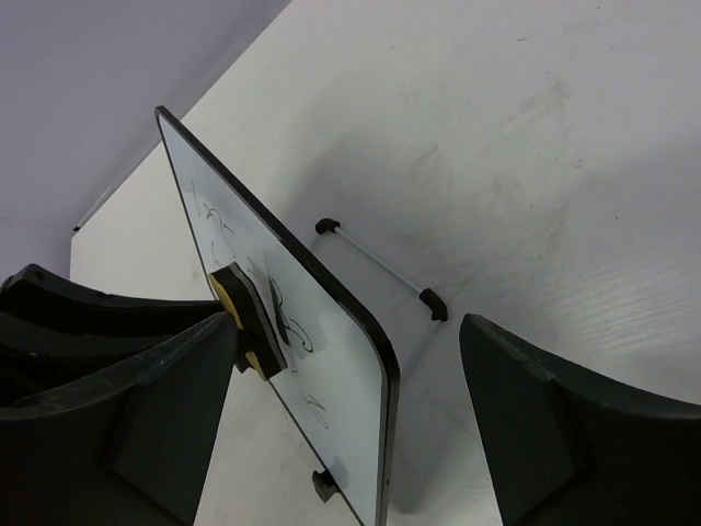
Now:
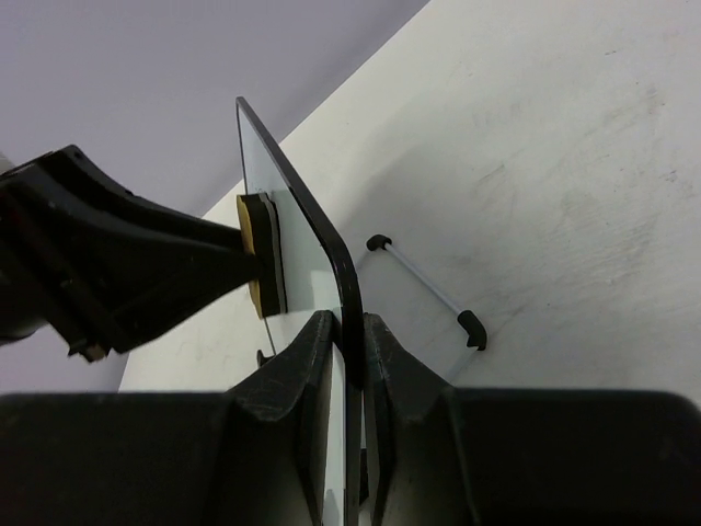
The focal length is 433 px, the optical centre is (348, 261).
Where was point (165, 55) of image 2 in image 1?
[44, 22]
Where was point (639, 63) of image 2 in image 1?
[547, 53]
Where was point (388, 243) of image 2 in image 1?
[337, 227]
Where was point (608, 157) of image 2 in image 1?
[527, 143]
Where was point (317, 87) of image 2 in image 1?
[226, 46]
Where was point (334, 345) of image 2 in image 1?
moved
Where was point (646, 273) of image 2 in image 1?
[564, 249]
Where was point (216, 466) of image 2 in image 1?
on the gripper
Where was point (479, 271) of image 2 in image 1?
[426, 248]
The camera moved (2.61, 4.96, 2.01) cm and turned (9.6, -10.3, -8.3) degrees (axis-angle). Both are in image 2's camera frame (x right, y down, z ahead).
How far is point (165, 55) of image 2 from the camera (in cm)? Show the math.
Same point in image 1: (44, 22)
Lens distortion: small
With the camera's turn undone = (44, 22) rotated by (-9.6, 10.3, 8.3) degrees = (191, 97)
Shift in y = 97 − 55 = 42 px
Pixels from centre = 97 − 261 = -164 px
Depth = (focal length × move down − pixels from centre × move ahead) ÷ shift = (433 × 4.96 − (-164) × 2.01) ÷ 42 = (2147.68 − (-329.64)) ÷ 42 = 2477.32 ÷ 42 = 59.0 cm
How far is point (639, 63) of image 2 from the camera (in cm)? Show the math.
Same point in image 1: (547, 53)
Lens distortion: small
With the camera's turn undone = (547, 53) rotated by (-9.6, 10.3, 8.3) degrees = (660, 156)
Shift in y = 156 − 63 = 93 px
Pixels from centre = 156 − 261 = -105 px
Depth = (focal length × move down − pixels from centre × move ahead) ÷ shift = (433 × 4.96 − (-105) × 2.01) ÷ 93 = (2147.68 − (-211.05)) ÷ 93 = 2358.73 ÷ 93 = 25.4 cm
